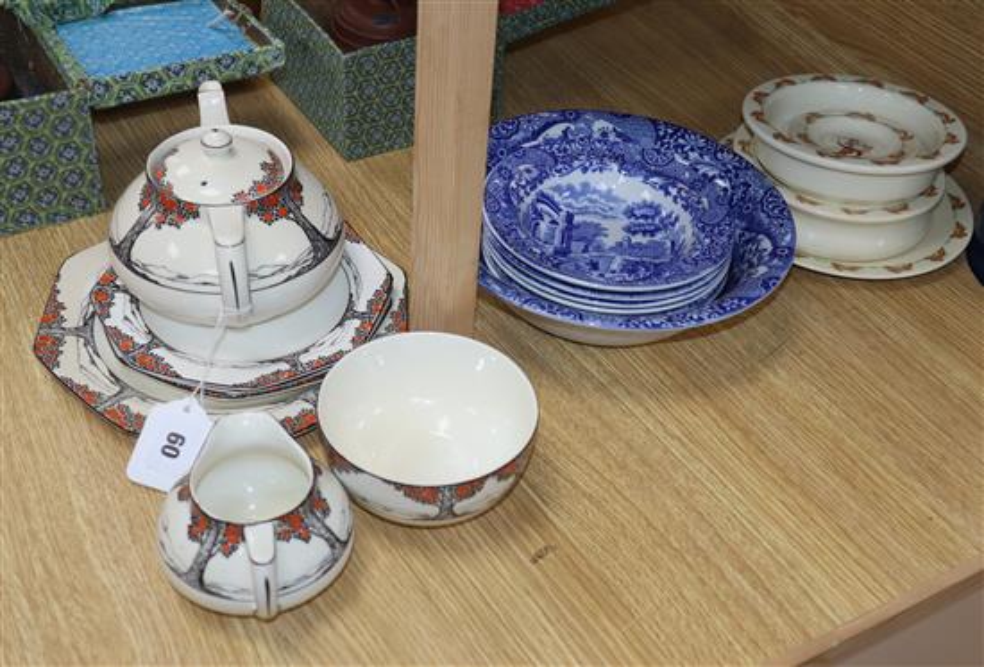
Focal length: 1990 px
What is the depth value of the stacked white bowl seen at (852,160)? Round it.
1.4 m.

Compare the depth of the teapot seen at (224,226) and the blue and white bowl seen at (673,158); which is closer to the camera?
The teapot.

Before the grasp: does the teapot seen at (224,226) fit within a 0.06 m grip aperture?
No.

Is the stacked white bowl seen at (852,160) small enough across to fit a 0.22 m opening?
Yes.

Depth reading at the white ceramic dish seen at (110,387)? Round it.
1.2 m.

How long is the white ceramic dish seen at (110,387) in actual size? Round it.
0.2 m.

